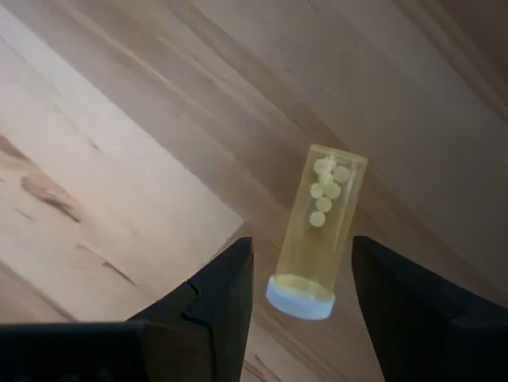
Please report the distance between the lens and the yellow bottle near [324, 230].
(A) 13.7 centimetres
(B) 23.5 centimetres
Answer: (A) 13.7 centimetres
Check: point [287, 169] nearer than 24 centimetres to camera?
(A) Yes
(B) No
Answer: (A) Yes
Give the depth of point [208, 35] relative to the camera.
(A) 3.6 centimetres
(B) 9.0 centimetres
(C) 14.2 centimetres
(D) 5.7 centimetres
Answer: (C) 14.2 centimetres
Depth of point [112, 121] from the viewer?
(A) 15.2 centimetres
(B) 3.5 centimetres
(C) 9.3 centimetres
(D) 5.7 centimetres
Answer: (A) 15.2 centimetres
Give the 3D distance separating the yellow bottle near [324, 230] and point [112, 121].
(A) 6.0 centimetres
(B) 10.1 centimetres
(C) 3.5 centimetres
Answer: (B) 10.1 centimetres
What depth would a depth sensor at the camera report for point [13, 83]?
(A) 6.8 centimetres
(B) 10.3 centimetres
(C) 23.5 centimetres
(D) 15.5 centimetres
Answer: (D) 15.5 centimetres
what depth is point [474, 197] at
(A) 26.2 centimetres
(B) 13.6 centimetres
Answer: (B) 13.6 centimetres
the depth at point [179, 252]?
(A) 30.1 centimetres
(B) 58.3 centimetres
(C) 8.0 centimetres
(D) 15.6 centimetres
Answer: (D) 15.6 centimetres
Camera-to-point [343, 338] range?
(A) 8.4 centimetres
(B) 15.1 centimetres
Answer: (B) 15.1 centimetres
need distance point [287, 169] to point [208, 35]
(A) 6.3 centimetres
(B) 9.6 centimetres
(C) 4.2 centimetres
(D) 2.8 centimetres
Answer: (A) 6.3 centimetres
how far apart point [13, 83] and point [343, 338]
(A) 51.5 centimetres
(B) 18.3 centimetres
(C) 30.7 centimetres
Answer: (B) 18.3 centimetres
